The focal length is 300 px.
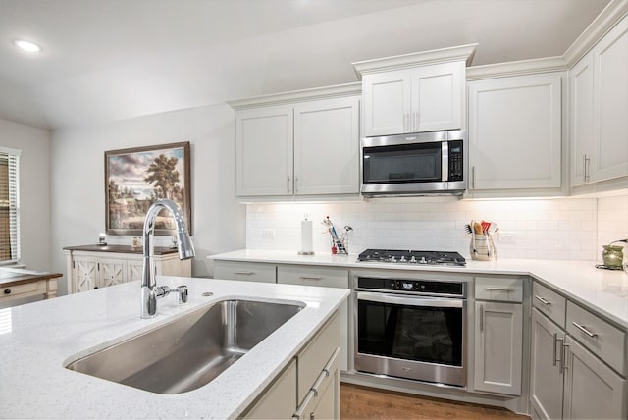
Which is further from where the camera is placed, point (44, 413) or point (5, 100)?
point (5, 100)

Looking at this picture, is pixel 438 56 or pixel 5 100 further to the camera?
pixel 5 100

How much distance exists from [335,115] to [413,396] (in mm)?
2290

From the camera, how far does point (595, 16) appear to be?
1994 mm

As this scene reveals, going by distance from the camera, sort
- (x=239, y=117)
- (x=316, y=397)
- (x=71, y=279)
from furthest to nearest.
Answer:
(x=71, y=279) → (x=239, y=117) → (x=316, y=397)

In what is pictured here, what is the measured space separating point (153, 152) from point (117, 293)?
8.85ft

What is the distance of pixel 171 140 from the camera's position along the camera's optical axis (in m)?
3.59

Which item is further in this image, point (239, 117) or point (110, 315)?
point (239, 117)

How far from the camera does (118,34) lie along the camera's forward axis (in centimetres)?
250

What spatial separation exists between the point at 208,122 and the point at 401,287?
269cm

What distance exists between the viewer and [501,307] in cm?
201

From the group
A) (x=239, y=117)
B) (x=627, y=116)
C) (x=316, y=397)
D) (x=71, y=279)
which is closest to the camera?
(x=316, y=397)

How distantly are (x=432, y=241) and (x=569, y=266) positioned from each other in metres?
0.93

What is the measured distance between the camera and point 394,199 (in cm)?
270

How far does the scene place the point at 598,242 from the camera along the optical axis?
7.50 feet

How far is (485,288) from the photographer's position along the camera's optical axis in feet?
6.66

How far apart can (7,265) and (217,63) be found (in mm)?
3696

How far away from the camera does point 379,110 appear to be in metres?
2.39

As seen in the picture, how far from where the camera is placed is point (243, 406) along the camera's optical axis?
0.59 meters

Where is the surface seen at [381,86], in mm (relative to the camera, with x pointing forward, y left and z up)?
(2381, -530, 972)

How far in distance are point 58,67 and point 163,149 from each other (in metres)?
1.22

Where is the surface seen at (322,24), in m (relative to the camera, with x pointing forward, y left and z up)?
(2.31, -0.06, 1.42)

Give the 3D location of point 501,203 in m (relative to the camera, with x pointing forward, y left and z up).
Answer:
(2.50, -1.55, 0.05)
